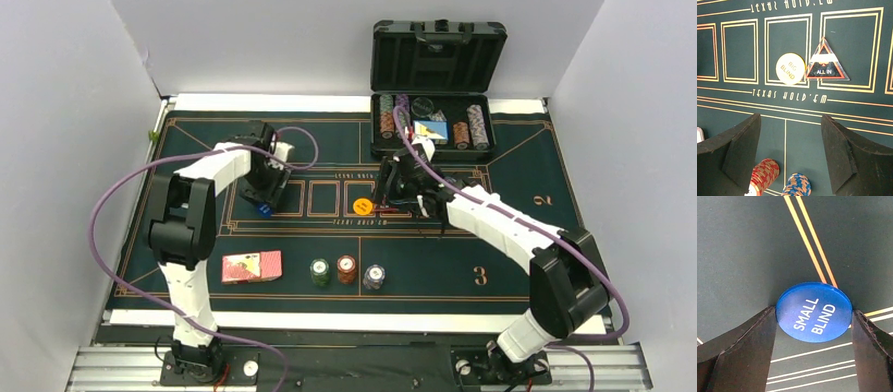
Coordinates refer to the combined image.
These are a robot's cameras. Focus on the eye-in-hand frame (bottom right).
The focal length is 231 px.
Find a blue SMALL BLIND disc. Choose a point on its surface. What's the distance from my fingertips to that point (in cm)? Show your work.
Where the fingertips would meet: pixel (812, 314), depth ~ 14.9 cm
Blue SMALL BLIND disc: pixel (813, 312), depth ~ 14.4 cm
Forward = object depth - fingertip depth = 14.4 - 14.9 = -0.5 cm
Right of the fingertips ~ 0.1 cm
Down from the fingertips ~ -0.2 cm
Straight-line distance = sqrt(forward**2 + right**2 + down**2) = sqrt((-0.5)**2 + 0.1**2 + (-0.2)**2) = 0.5 cm
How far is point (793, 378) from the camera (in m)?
0.20
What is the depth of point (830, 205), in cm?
10.9
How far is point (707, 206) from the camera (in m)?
0.11
